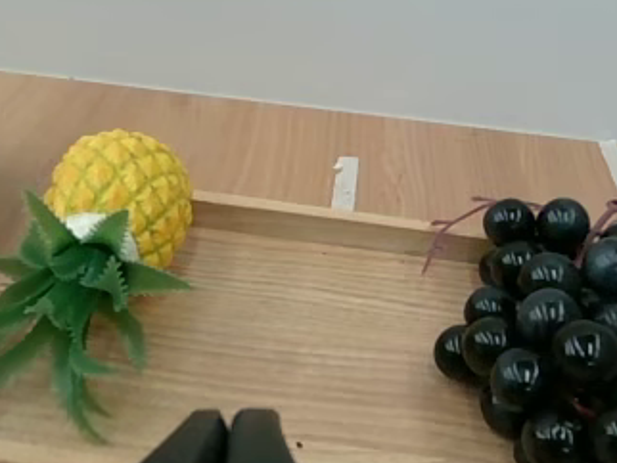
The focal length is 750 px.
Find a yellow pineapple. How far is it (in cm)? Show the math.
Position in the image: (117, 169)
Edge pixels: (63, 155), (191, 222)
Apparent span = √((191 - 63)² + (222 - 155)²) = 144 px
Real span ≈ 5.6 cm
Distance = focal length × real span / apparent span = 750 × 5.6 / 144 = 29.2 cm
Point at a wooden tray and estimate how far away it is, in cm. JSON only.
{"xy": [309, 320], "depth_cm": 31.0}
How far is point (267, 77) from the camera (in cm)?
47.7
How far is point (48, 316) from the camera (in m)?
0.242
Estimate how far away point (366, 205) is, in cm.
39.8
